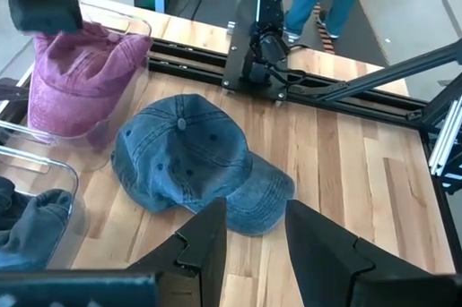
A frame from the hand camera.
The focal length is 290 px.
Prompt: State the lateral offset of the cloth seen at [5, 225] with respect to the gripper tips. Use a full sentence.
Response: The lateral move that lines the hand up with the cloth seen at [5, 225] is 0.265m to the left.

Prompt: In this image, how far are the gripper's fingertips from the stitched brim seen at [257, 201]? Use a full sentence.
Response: The separation between the fingertips and the stitched brim seen at [257, 201] measures 0.313m.

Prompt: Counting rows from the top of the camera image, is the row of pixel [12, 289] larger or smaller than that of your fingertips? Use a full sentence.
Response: The row number is larger for pixel [12, 289].

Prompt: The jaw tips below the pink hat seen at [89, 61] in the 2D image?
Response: Yes.

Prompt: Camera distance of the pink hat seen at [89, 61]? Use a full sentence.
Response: The distance between the lens and the pink hat seen at [89, 61] is 0.439m.

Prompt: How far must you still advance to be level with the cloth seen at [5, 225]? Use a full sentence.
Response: Along where the gripper points, the separation between its tips and the cloth seen at [5, 225] is 0.177m.

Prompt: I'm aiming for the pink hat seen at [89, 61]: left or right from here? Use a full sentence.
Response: In the photo, the pink hat seen at [89, 61] is found to the left of the gripper.

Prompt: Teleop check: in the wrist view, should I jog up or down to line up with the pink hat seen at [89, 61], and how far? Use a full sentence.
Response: To line the gripper up with the pink hat seen at [89, 61] in its own frame, it must move 0.053m up.

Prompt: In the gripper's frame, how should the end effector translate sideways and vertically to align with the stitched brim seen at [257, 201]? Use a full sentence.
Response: The in-plane displacement from the gripper axis to the stitched brim seen at [257, 201] amounts to 0.019m to the right and 0.139m down.

